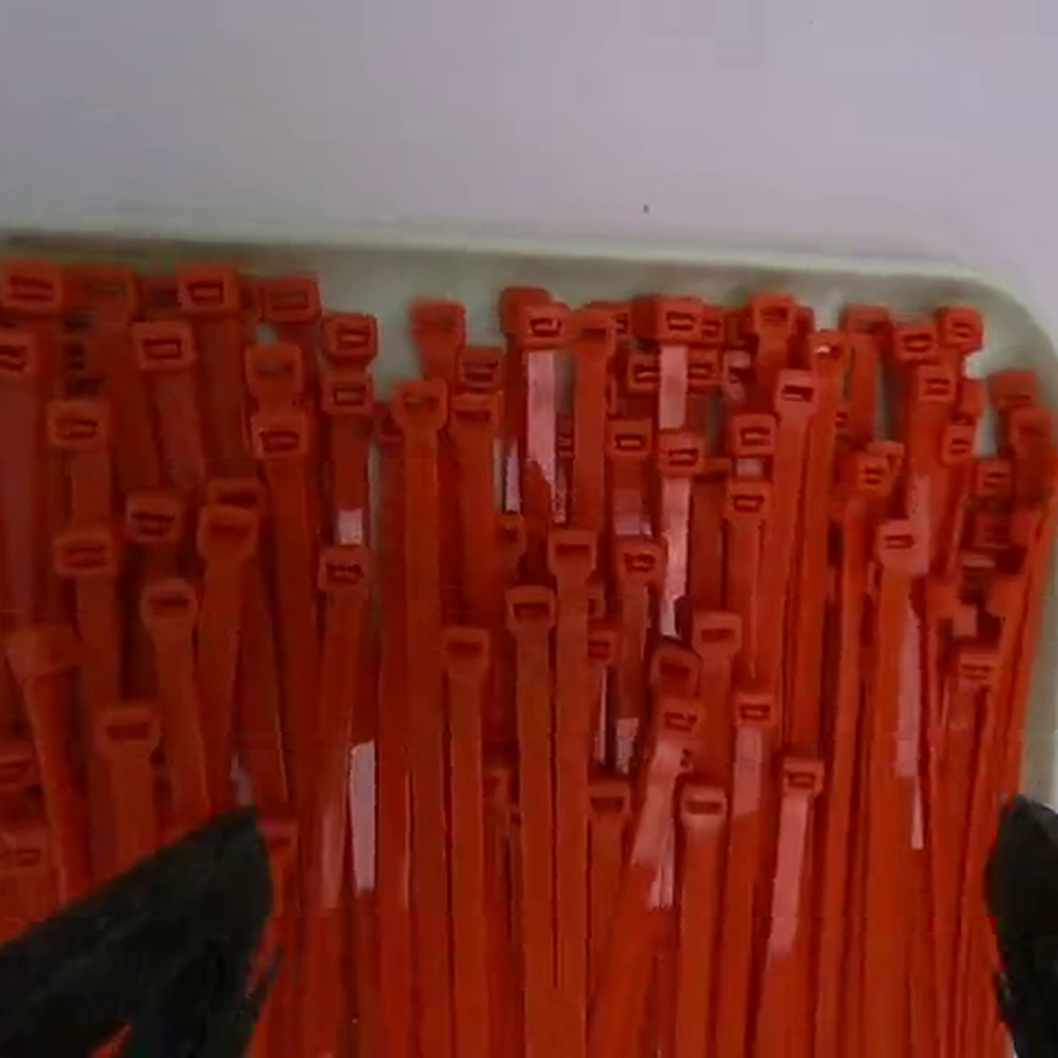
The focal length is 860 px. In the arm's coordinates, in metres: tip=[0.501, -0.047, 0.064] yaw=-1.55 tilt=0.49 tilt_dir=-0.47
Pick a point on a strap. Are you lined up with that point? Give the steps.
Strap: at (463, 644)
Spot straight below the gripper: (537, 708)
Gap right in the image ≈ -0.014 m
Gap up in the image ≈ 0.012 m
Image right, in the arm's axes = (cos(yaw), sin(yaw)) = (cos(-1.55), sin(-1.55)) = (0.021, -1.000)
Image up, in the arm's axes = (-sin(yaw), cos(yaw)) = (1.000, 0.021)
Move = gap right × image right + gap up × image up = -0.014 × (0.021, -1.000) + 0.012 × (1.000, 0.021) = (0.012, 0.014) m
New position = tip + move = (0.501, -0.047) + (0.012, 0.014) = (0.513, -0.033) m
Distance to move = √(0.012² + 0.014²) = 0.018 m
Lined up (within 0.02 m)? 0.018 < 0.02, so yes
